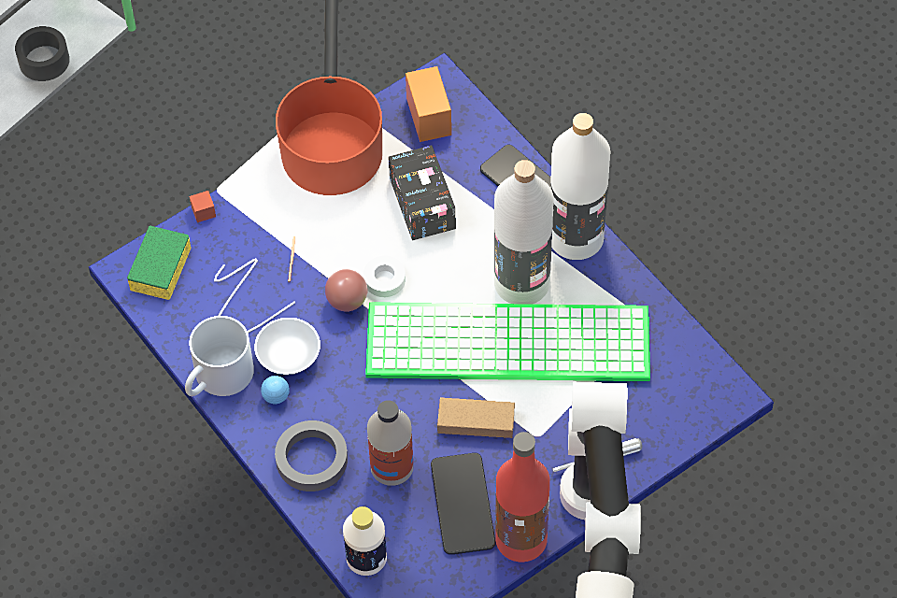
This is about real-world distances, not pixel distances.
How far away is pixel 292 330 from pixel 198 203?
275mm

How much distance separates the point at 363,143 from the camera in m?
3.854

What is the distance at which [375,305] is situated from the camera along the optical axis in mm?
3680

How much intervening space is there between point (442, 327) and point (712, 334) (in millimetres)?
926

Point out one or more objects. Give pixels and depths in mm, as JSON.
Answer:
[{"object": "phone", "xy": [462, 504], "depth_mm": 3504}, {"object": "bottle", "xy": [522, 235], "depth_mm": 3523}]

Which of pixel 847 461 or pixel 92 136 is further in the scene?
pixel 92 136

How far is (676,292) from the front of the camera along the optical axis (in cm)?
448.1

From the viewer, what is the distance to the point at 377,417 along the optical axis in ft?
11.212

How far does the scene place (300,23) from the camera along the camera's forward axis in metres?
4.833

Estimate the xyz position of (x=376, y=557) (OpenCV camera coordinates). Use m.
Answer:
(-0.104, 0.372, 3.413)

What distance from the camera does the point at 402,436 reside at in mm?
3426

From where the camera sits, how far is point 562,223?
3.662 metres

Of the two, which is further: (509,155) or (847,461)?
(847,461)

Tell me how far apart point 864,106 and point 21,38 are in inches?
66.55

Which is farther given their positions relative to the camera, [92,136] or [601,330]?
[92,136]

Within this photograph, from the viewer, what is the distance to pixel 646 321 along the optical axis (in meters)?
3.657

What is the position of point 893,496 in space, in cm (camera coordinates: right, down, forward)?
(79.9, 35.5, 425.0)

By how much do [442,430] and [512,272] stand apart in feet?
0.873
